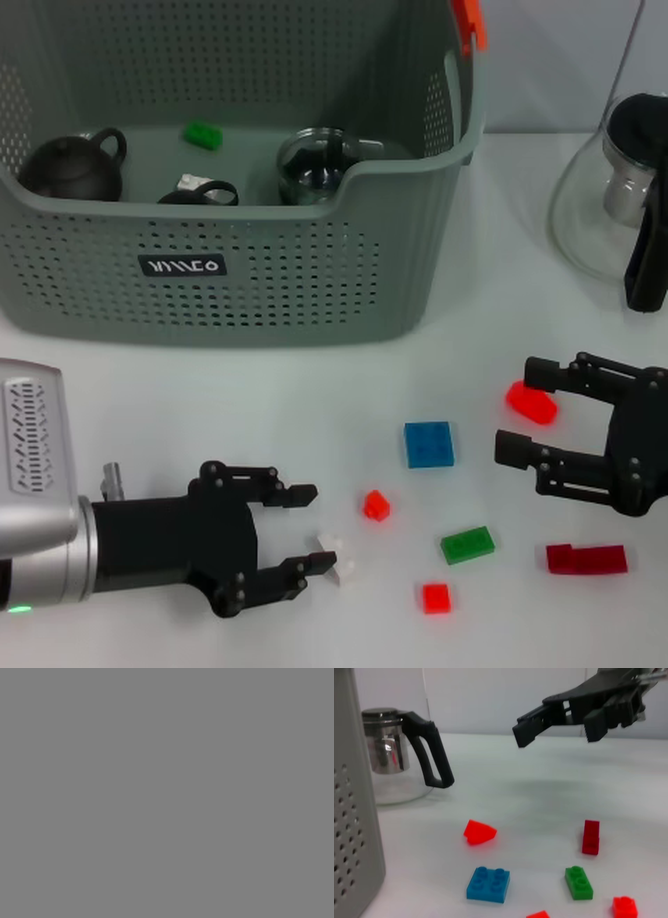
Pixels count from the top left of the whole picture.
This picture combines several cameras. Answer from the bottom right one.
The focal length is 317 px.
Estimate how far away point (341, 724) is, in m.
0.209
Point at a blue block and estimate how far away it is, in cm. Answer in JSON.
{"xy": [488, 884], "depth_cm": 26.9}
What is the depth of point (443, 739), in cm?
78.9
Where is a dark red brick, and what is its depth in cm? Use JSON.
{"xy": [591, 836], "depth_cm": 33.2}
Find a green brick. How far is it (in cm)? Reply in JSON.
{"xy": [578, 882], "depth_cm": 26.8}
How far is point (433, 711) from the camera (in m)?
0.841
